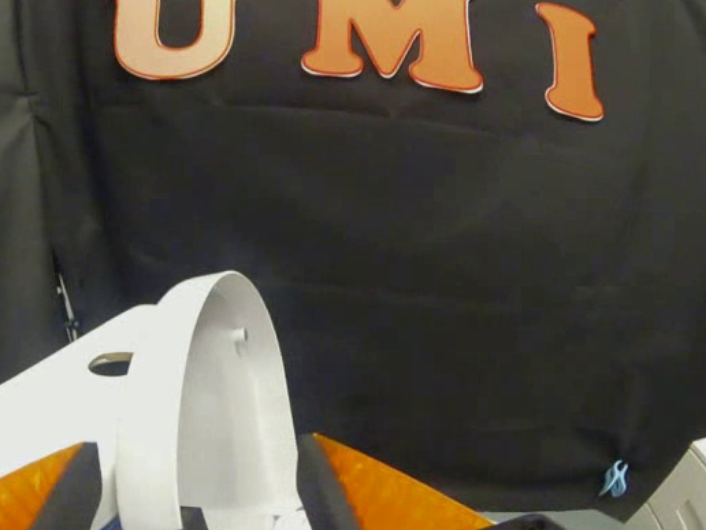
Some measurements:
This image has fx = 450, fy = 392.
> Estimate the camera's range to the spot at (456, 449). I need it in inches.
~41.5 inches
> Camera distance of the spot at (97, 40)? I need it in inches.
~32.6 inches
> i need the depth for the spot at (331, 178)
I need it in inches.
~35.9 inches
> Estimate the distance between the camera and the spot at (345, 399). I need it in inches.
~39.9 inches
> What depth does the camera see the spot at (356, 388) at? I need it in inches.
~39.7 inches
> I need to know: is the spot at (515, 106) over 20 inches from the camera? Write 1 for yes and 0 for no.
1
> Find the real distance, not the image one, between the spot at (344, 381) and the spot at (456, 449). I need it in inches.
~15.2 inches
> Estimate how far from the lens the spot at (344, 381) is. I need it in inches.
~39.5 inches
